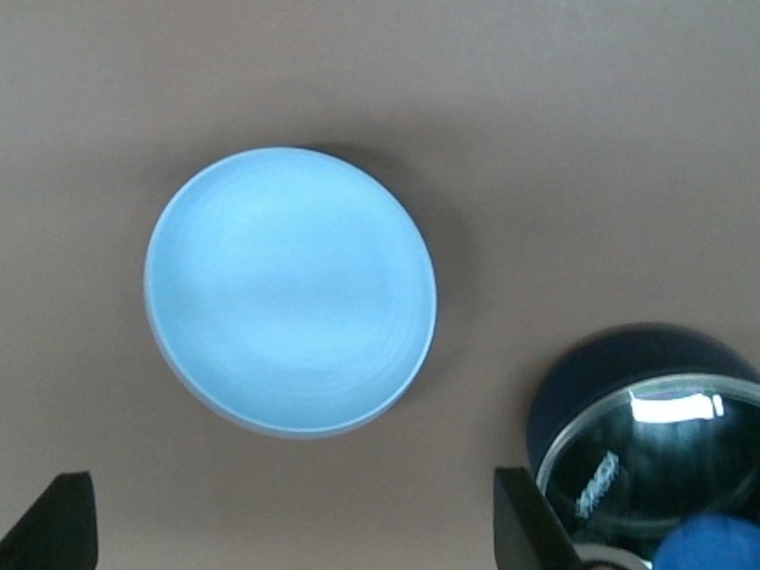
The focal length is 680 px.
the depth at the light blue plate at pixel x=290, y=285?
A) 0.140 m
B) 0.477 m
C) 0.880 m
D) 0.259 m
B
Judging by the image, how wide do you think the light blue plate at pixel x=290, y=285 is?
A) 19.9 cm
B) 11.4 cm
A
